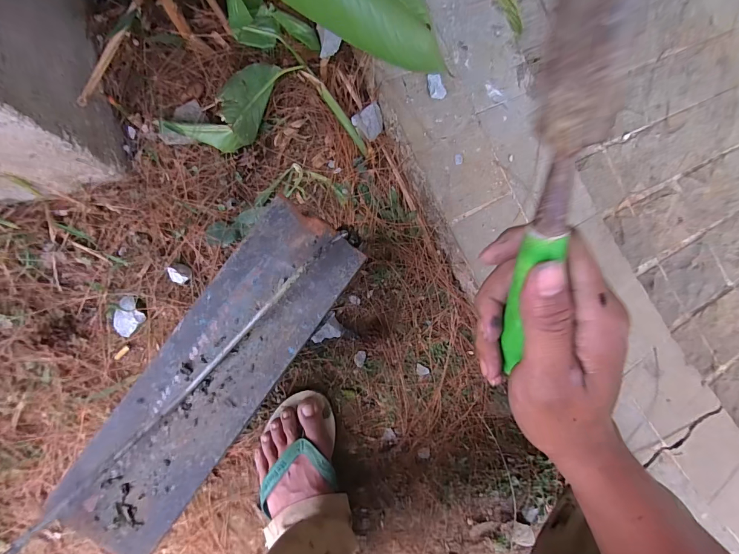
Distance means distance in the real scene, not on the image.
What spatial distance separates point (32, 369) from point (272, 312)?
0.405m

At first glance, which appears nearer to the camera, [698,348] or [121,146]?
[121,146]

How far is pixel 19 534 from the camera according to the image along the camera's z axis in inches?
18.59

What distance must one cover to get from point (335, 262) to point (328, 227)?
0.034m

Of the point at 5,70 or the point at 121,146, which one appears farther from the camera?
the point at 121,146

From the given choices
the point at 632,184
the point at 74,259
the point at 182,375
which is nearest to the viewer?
the point at 182,375

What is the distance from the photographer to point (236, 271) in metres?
0.317

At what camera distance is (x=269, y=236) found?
319 mm

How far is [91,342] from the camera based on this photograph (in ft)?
1.581

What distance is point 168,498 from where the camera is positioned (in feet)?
1.007

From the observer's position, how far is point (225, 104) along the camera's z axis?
0.443 meters

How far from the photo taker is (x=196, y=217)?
0.484 metres

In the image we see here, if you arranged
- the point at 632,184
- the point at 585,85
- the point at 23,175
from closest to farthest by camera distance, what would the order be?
1. the point at 585,85
2. the point at 23,175
3. the point at 632,184

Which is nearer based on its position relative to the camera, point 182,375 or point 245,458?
point 182,375

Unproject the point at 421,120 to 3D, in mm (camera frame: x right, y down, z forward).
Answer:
(68, -206, 465)

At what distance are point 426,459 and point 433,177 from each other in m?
0.411

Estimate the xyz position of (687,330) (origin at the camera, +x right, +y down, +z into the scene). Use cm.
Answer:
(56.6, 9.5, 62.7)

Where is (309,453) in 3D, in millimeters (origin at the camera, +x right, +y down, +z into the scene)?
(-80, 235, 468)

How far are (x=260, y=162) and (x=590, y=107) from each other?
453 millimetres

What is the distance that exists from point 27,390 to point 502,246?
2.039 ft

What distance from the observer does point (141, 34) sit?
0.466 metres

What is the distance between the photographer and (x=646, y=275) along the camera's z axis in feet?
2.042

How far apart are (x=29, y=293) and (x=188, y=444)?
0.345 m
